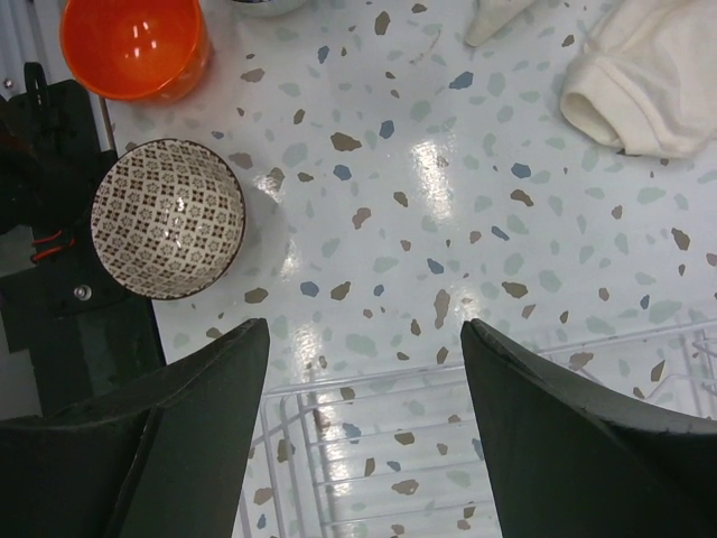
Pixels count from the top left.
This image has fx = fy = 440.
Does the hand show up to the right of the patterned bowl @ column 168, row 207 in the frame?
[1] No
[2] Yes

[2]

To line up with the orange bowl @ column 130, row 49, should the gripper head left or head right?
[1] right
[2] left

[2]

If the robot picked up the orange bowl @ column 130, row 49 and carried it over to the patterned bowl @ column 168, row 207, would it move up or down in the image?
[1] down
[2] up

[1]

